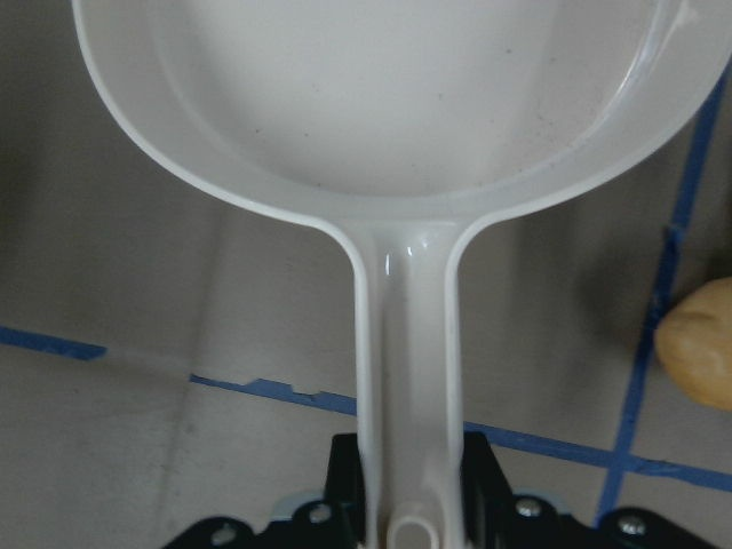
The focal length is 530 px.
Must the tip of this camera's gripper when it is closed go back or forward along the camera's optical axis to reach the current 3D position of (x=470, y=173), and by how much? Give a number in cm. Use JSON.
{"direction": "forward", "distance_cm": 4.5}

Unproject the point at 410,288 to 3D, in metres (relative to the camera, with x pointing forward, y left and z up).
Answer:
(0.149, -0.012, -0.004)

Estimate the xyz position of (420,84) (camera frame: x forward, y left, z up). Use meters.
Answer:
(0.211, -0.021, 0.075)

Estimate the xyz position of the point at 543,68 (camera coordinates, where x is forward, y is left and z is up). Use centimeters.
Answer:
(20.5, -6.8, 8.0)

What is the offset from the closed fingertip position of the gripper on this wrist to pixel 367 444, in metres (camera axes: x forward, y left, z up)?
(-0.020, 0.012, 0.013)

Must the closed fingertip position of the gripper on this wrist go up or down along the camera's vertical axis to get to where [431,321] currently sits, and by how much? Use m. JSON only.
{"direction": "up", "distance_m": 0.045}

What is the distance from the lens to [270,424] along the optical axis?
0.329 metres

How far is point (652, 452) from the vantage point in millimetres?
315

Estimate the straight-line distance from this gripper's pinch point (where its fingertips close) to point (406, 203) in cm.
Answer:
8.9

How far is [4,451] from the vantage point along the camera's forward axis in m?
0.342

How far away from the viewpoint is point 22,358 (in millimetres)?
336

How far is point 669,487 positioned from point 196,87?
0.336m

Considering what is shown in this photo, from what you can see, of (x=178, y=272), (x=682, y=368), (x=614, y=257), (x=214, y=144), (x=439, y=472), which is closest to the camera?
(x=439, y=472)

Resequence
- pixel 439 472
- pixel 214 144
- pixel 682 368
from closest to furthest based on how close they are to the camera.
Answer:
pixel 439 472, pixel 214 144, pixel 682 368

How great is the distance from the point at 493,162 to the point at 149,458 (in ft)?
0.913

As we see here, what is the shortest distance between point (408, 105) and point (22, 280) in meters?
0.271

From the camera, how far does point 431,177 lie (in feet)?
0.681

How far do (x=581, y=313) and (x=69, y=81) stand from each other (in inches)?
13.13

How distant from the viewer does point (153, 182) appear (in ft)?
1.048

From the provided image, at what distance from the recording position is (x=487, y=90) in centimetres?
20.9

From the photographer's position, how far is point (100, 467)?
0.339m

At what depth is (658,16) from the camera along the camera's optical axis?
18.8 centimetres

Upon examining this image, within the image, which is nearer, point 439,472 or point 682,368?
point 439,472

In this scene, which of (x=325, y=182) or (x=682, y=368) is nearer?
(x=325, y=182)

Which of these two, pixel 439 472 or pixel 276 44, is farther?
pixel 276 44

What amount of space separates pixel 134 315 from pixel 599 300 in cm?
27.9

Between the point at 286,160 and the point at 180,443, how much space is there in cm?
21.3
